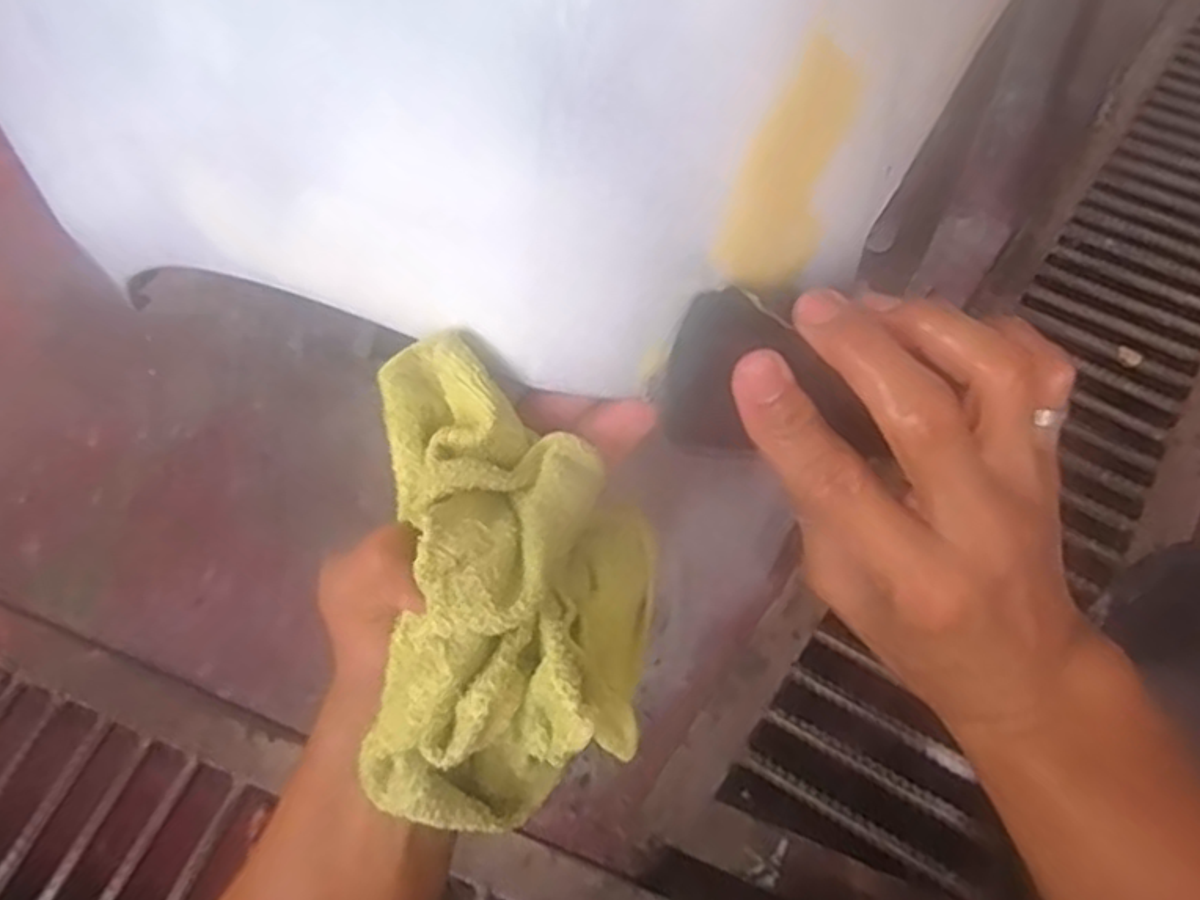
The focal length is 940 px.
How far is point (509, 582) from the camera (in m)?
0.278
